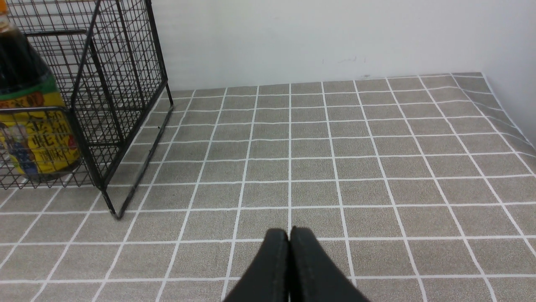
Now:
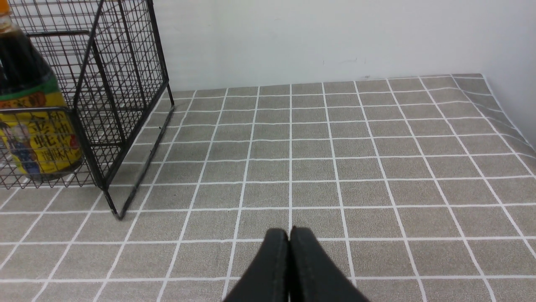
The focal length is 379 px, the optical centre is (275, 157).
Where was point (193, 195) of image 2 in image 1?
[192, 195]
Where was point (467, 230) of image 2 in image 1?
[467, 230]
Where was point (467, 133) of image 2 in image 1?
[467, 132]
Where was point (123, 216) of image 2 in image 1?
[122, 216]
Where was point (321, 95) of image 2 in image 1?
[320, 95]
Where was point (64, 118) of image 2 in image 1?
[62, 118]
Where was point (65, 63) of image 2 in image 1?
[63, 63]
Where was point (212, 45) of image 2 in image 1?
[210, 45]
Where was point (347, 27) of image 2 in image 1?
[346, 26]
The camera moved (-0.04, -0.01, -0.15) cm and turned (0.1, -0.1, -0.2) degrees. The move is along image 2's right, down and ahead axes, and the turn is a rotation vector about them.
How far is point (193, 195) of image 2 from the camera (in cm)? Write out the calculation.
In image 1: (192, 195)
Lens distortion: small
With the camera's turn undone = (192, 195) rotated by (-0.1, 0.1, 0.2) degrees = (193, 195)
Shift in x = 193 - 193 = 0 px, too small to triangulate
Estimated depth ~ 37.7 cm
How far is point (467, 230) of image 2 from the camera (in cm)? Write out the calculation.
In image 1: (467, 230)
Lens distortion: small
With the camera's turn undone = (467, 230) rotated by (-0.1, 0.1, 0.2) degrees = (468, 231)
Shift in x = 468 - 467 = 1 px, too small to triangulate
Estimated depth ~ 31.4 cm
